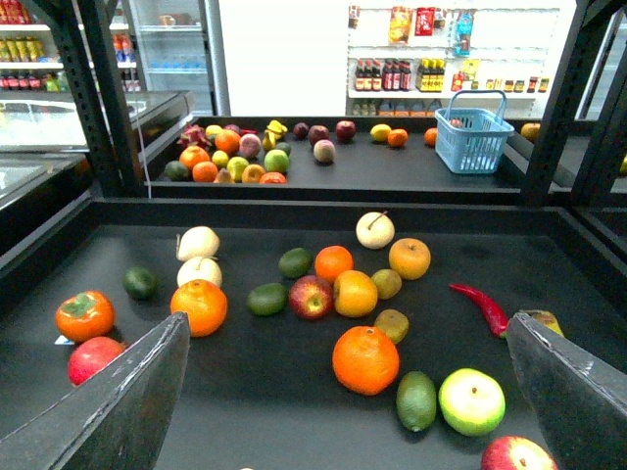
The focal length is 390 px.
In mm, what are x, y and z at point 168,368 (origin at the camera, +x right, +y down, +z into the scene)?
(-32, 29, 87)

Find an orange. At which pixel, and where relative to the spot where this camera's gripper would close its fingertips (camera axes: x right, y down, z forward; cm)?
(366, 358), offset (6.7, 14.4, 44.4)

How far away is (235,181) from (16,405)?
783mm

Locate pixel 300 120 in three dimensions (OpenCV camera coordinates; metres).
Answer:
(-0.056, -0.517, 1.694)

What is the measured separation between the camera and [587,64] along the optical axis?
81.4cm

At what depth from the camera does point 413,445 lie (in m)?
0.508

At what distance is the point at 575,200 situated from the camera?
101.9 cm

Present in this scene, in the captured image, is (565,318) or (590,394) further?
(565,318)

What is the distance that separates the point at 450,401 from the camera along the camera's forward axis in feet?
1.704

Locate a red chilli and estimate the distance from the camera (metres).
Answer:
(482, 306), 0.715 metres

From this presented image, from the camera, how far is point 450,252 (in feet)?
2.954

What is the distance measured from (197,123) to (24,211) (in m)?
0.942

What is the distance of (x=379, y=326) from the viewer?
0.646 m

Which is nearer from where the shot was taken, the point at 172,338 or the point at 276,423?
the point at 172,338

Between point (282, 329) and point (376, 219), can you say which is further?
point (376, 219)

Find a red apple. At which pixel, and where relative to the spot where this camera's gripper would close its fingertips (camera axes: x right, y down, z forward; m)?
[311, 297], offset (-0.011, 0.077, 0.580)

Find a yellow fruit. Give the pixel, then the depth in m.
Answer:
(379, 132), 1.582 m

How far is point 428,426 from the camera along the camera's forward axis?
1.714 ft

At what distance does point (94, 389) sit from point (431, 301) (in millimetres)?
737

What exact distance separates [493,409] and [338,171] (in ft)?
3.096

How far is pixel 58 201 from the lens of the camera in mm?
930
